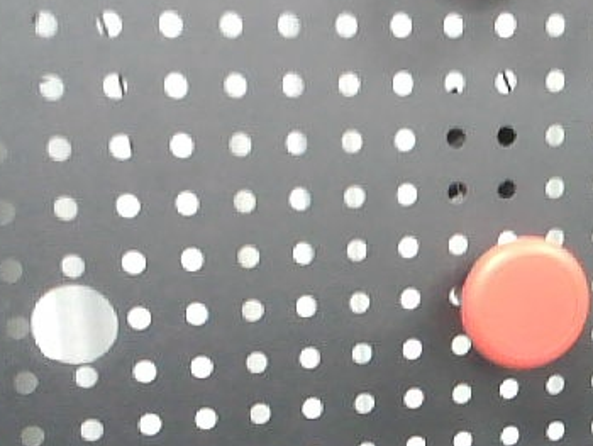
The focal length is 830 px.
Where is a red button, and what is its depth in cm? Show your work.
Location: (527, 289)
Opposite edges: (525, 238), (525, 368)
Size in pixels = 368 - 238 = 130 px
Real size: about 3.9 cm
Distance from the camera = focal length * real size / size in pixels = 830 * 3.9 / 130 = 24.9 cm
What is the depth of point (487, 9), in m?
0.246
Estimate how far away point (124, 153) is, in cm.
23.1
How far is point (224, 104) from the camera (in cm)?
23.5
